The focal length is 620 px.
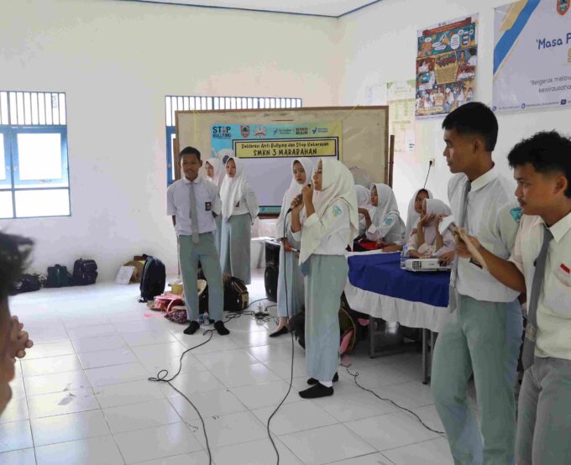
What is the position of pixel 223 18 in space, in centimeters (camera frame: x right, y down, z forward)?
(-85, -294, 852)

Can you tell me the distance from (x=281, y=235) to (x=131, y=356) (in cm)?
156

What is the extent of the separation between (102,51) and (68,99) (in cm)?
75

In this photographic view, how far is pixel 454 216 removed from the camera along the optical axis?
2.49 metres

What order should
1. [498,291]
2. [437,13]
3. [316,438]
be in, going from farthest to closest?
[437,13] → [316,438] → [498,291]

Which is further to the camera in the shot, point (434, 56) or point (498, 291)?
point (434, 56)

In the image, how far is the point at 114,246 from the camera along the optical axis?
8180 mm

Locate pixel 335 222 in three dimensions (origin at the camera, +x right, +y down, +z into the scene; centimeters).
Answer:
(31, -7, 386)

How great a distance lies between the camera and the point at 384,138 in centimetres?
656

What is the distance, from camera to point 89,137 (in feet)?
26.1

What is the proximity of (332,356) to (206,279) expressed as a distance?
6.32 feet

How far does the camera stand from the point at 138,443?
333cm

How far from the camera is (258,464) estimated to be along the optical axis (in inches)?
121

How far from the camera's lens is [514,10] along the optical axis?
5.84 m

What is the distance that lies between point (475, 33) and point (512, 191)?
15.0ft

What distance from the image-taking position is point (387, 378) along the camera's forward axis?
4.31 m

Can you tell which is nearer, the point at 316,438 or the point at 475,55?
the point at 316,438

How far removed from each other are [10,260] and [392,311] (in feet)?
11.5

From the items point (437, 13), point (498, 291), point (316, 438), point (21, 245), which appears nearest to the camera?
point (21, 245)

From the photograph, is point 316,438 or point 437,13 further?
point 437,13

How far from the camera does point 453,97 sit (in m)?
6.71

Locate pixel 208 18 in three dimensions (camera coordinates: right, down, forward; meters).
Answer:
(-1.04, -2.90, 8.44)

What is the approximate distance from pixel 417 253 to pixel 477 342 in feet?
6.81
